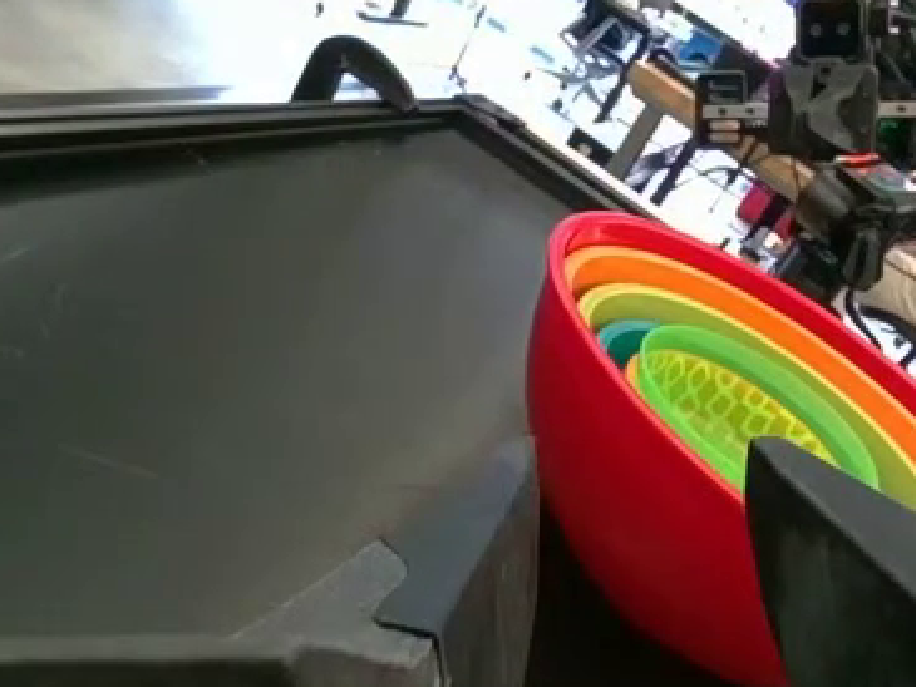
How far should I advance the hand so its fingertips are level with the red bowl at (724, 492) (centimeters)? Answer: 10.9cm
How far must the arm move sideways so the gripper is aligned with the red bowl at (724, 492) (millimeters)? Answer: right 35mm
